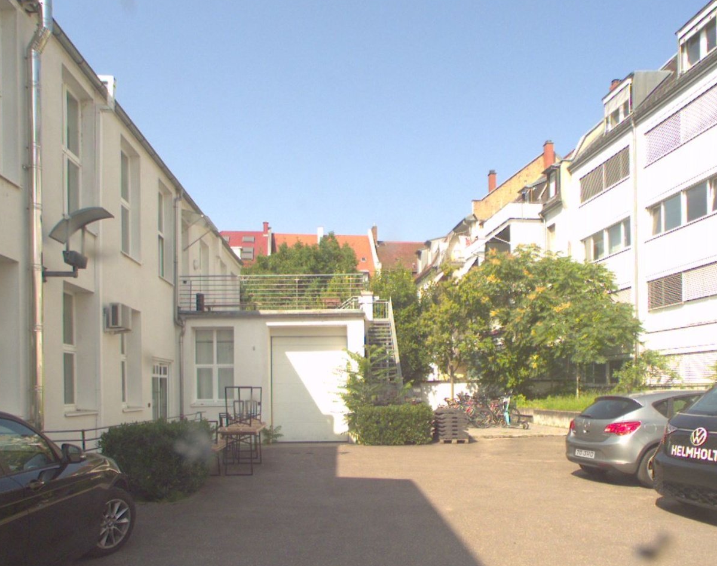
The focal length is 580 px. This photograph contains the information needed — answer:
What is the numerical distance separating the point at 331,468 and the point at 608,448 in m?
4.85

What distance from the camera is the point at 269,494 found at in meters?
7.81

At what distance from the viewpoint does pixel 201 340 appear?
18.4 m

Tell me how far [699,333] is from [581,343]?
414 centimetres

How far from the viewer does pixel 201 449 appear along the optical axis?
26.8ft

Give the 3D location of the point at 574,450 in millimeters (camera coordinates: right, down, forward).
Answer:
(3582, 2728, 9323)

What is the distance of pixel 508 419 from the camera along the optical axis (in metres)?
20.0

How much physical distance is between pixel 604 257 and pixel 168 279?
20.3 m

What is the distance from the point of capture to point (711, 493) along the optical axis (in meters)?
6.06

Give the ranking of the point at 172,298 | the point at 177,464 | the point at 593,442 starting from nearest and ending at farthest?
the point at 177,464 → the point at 593,442 → the point at 172,298

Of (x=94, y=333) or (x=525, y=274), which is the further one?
(x=525, y=274)

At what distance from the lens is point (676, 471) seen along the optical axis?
21.3 ft

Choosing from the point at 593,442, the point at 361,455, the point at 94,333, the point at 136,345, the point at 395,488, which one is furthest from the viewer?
the point at 136,345

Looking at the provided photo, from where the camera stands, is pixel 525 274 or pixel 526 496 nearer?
pixel 526 496

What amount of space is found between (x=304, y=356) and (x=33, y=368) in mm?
10317

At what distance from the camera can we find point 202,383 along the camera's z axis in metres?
20.7

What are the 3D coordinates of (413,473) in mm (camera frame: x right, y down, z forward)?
(1004, 3366, 10039)

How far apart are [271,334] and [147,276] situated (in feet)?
14.7

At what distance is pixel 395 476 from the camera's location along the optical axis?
959 centimetres

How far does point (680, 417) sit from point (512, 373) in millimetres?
18826

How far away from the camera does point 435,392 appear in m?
28.9

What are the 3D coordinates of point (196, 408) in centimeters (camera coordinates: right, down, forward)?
(-497, 381, 1737)

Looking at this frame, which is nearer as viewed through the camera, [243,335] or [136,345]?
[136,345]
